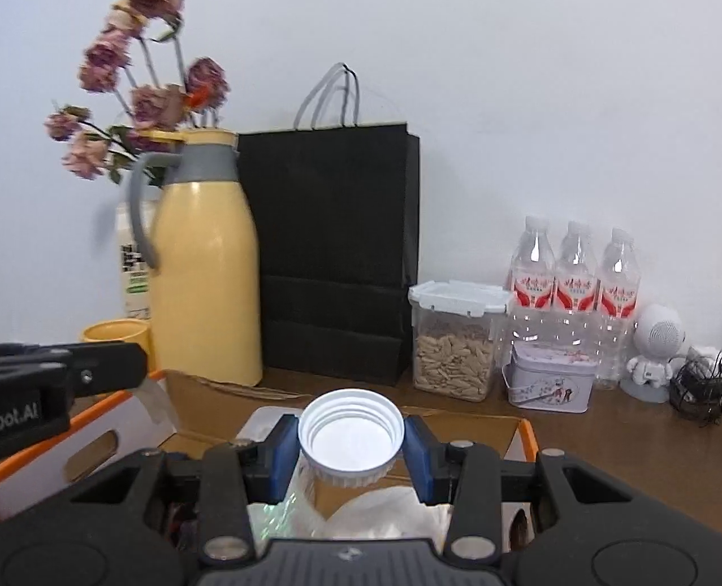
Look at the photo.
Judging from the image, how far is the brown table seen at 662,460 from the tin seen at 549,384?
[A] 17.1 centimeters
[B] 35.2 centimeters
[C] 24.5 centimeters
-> [A] 17.1 centimeters
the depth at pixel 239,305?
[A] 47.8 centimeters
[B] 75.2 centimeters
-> [A] 47.8 centimeters
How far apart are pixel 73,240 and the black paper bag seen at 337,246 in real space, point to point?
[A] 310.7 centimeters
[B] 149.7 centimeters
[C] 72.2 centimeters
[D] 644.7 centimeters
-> [C] 72.2 centimeters
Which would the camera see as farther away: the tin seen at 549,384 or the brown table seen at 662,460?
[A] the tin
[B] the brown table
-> [A] the tin
